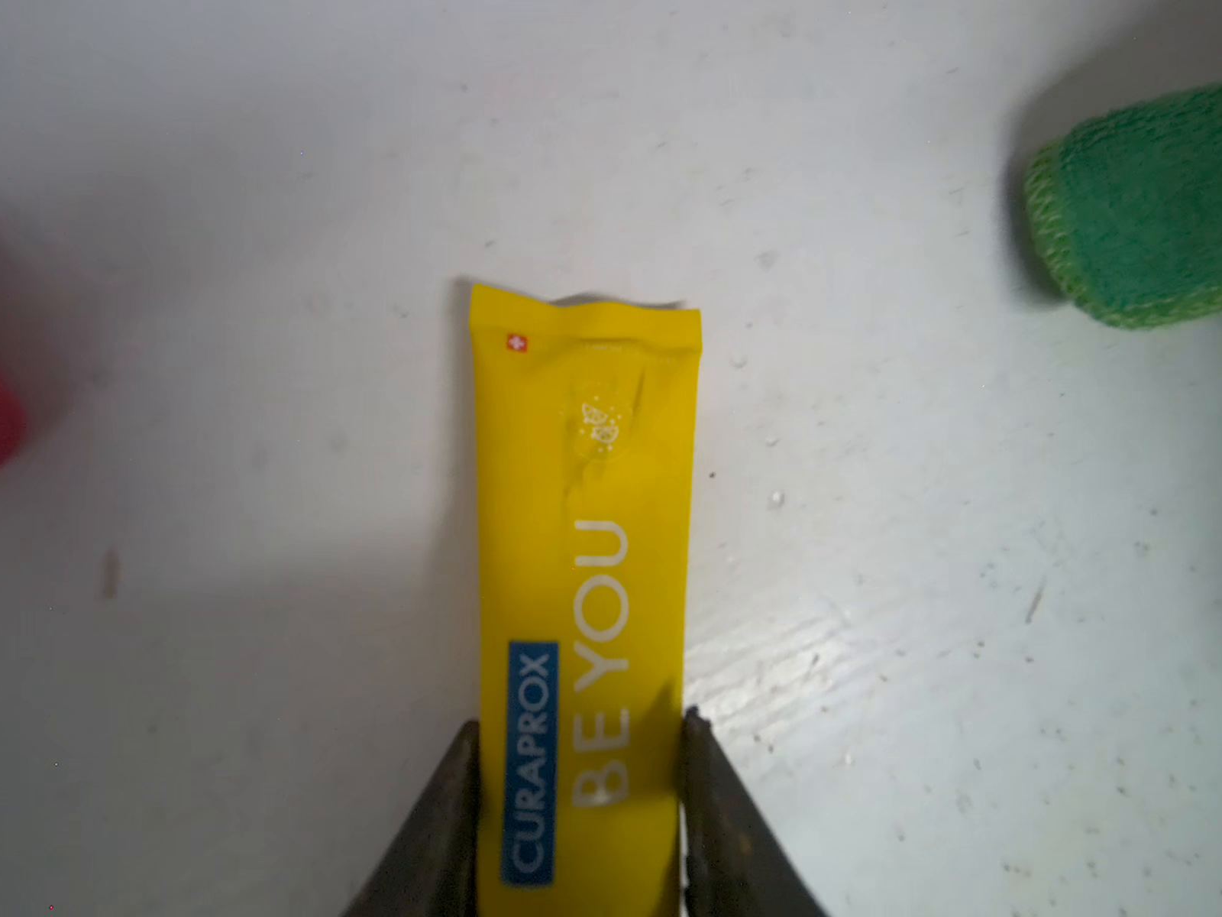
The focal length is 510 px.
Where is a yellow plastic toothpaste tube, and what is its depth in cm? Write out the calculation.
Location: (584, 374)
Edge pixels: (481, 601), (684, 601)
Apparent size = 684 - 481 = 203 px
Real size ≈ 3.5 cm
Distance = focal length * real size / apparent size = 510 * 3.5 / 203 = 8.8 cm
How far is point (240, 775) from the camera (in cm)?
8.8
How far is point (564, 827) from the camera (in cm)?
8.3
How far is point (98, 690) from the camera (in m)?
0.09
